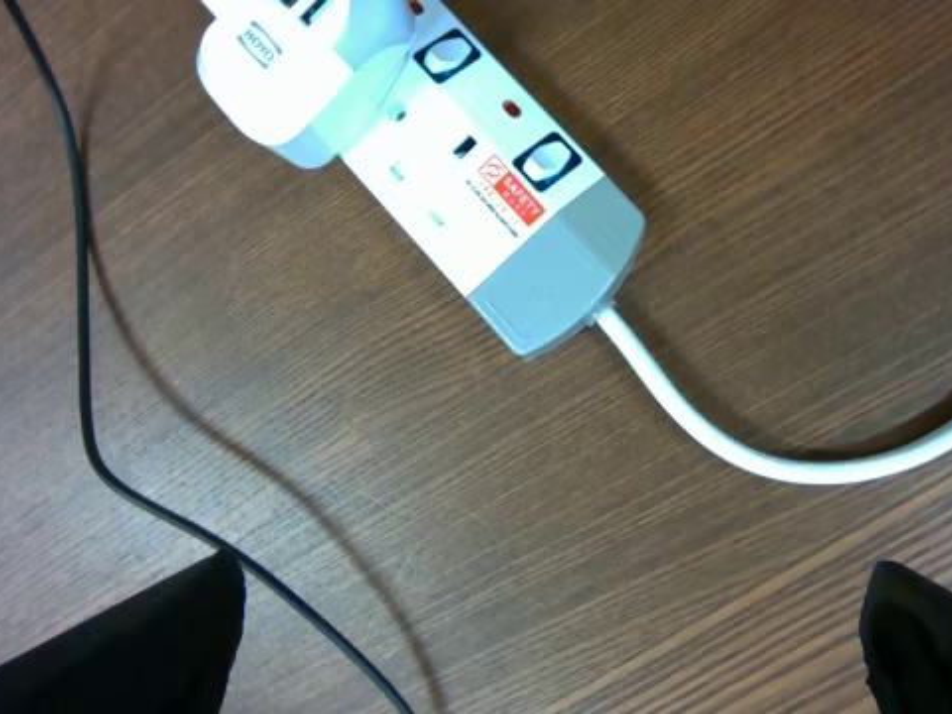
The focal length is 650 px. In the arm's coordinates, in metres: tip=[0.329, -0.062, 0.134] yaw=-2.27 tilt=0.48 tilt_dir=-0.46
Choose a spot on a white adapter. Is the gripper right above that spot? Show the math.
White adapter: at (363, 80)
Going straight down, the gripper lands at: (604, 464)
Offset right in the image ~ -0.075 m
Offset up in the image ~ 0.128 m
Image right, in the arm's axes = (cos(yaw), sin(yaw)) = (cos(-2.27), sin(-2.27)) = (-0.644, -0.765)
Image up, in the arm's axes = (-sin(yaw), cos(yaw)) = (0.765, -0.644)
Move = offset right * image right + offset up * image up = -0.075 * (-0.644, -0.765) + 0.128 * (0.765, -0.644) = (0.146, -0.025) m
New position = tip + move = (0.329, -0.062) + (0.146, -0.025) = (0.475, -0.087) m
Distance to move = sqrt(0.146**2 + (-0.025)**2) = 0.148 m
Lined up (within 0.02 m)? 0.148 >= 0.02, so no
